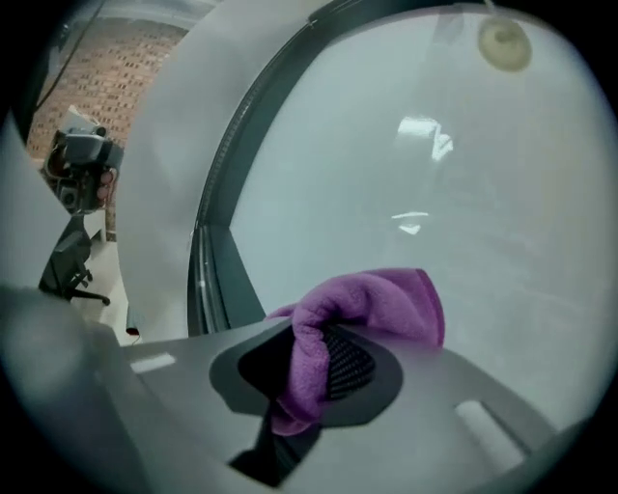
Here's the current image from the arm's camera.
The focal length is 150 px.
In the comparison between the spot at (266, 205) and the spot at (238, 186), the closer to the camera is the spot at (266, 205).
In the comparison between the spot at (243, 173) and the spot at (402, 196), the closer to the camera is the spot at (402, 196).
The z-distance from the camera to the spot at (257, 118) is 295 millimeters.
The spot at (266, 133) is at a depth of 328 millimeters.
